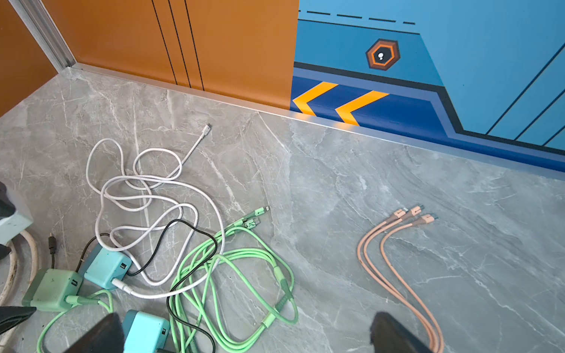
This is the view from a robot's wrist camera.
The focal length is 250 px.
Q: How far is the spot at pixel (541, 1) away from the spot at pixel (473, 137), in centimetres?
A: Looks like 18 cm.
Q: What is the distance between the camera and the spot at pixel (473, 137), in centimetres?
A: Depth: 46 cm.
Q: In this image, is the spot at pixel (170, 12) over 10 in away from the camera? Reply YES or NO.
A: YES
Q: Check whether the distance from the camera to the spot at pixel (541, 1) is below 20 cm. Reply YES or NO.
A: NO
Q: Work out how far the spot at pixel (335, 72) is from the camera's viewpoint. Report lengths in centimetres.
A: Around 45 cm.
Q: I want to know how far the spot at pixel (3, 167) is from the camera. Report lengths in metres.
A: Looks like 0.38 m.
